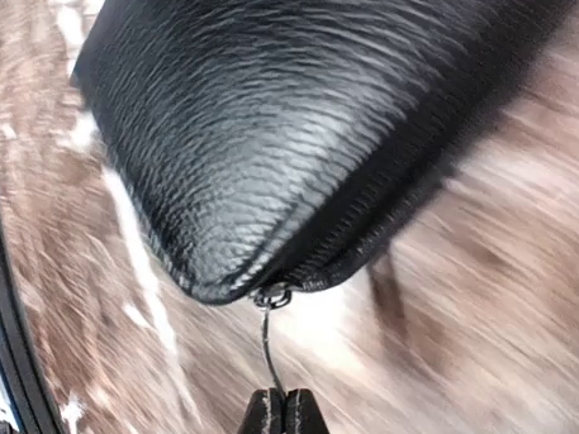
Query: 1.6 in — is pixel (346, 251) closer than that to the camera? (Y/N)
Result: N
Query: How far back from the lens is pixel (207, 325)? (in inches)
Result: 5.6
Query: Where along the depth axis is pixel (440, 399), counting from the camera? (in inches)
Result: 4.2
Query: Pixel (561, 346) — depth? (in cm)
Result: 9.0
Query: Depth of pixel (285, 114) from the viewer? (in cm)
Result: 8.5
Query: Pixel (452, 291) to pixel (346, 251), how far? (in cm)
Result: 3.0
